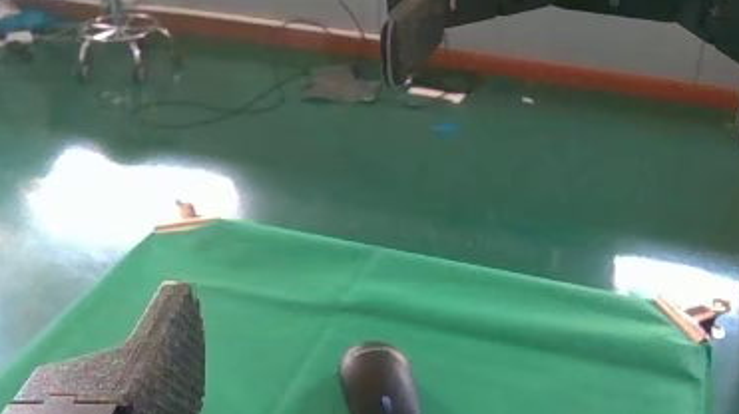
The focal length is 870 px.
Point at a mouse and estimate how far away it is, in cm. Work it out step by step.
Position in the image: (377, 381)
Edges: (348, 401), (415, 384)
Apparent size = sqrt((415 - 348)^2 + (401 - 384)^2) = 69 px
True size: about 5.6 cm
Distance = focal length * true size / apparent size = 870 * 5.6 / 69 = 70.6 cm
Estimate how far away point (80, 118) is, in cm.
298.9
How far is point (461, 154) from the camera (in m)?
2.858
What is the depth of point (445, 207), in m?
2.569
